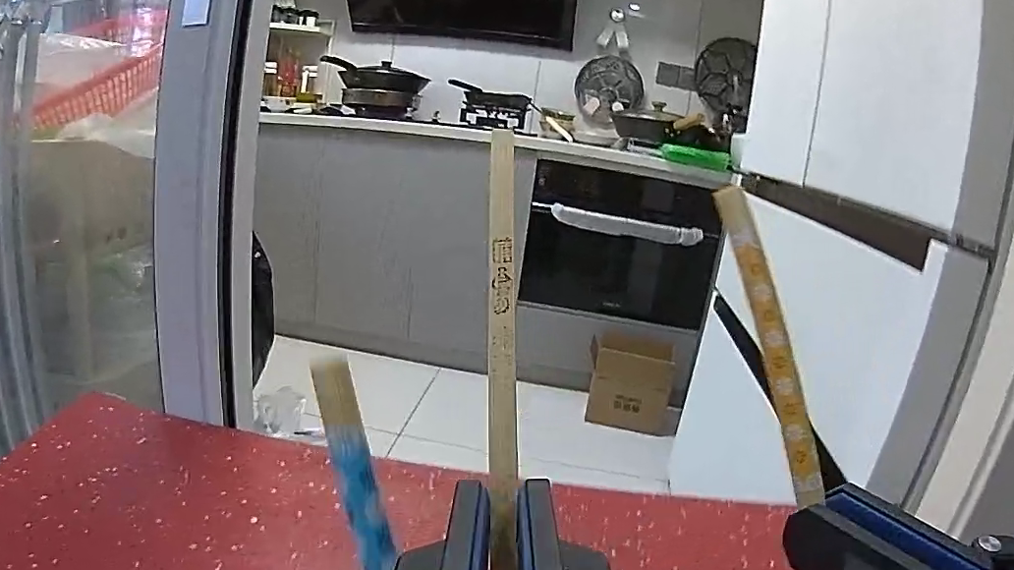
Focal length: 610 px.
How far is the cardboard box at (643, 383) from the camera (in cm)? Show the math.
Real span ≈ 24.7 cm
Opposite edges: (591, 378), (673, 387)
Span in the image = √((673 − 591)² + (387 − 378)²) = 82 px
Distance from the camera = focal length × real span ÷ span in the image = 610 × 24.7 ÷ 82 = 183.7 cm
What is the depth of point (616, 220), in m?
1.76
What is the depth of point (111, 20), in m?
0.42
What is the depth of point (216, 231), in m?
0.44
